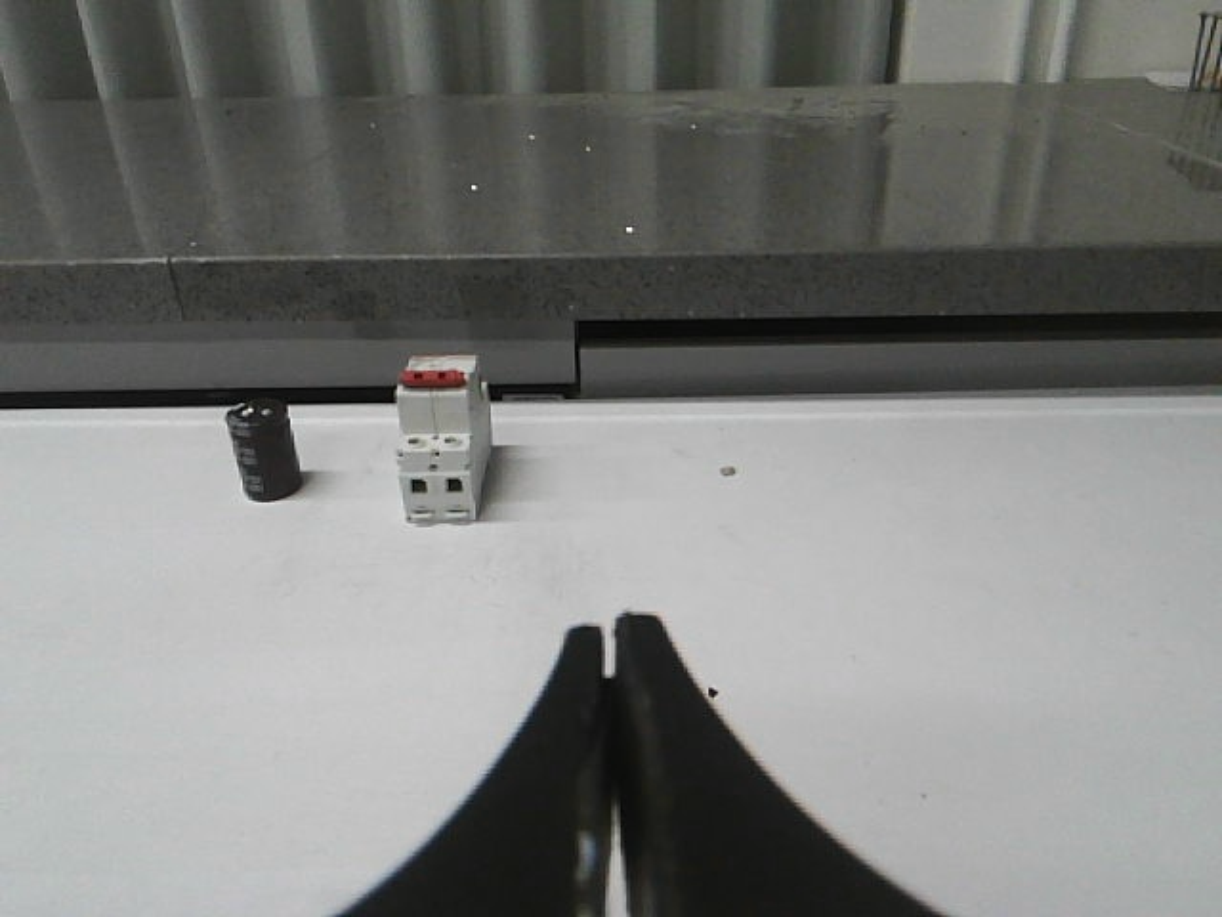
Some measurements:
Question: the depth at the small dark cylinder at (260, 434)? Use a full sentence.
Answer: In camera coordinates, the small dark cylinder at (260, 434) has a depth of 47.5 cm.

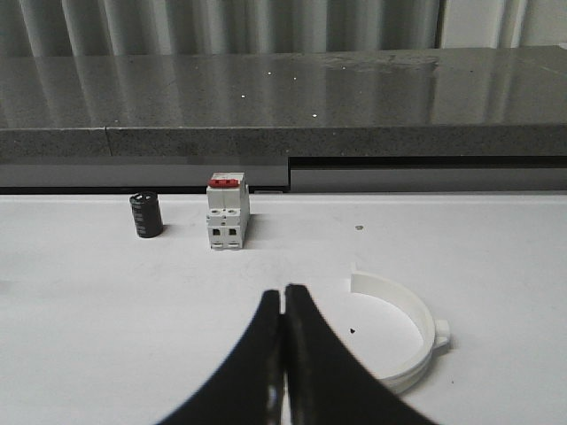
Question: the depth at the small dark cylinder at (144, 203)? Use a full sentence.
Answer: In camera coordinates, the small dark cylinder at (144, 203) has a depth of 48.2 cm.

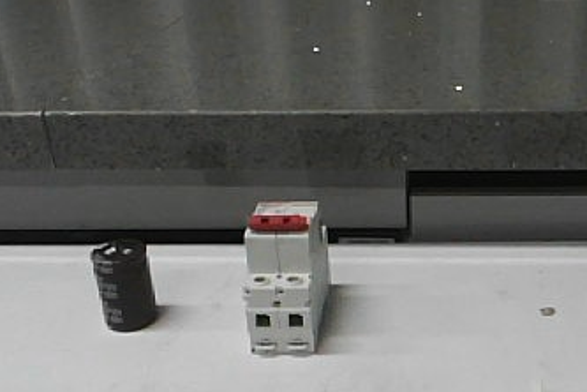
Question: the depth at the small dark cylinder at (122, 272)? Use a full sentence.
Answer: In camera coordinates, the small dark cylinder at (122, 272) has a depth of 48.5 cm.

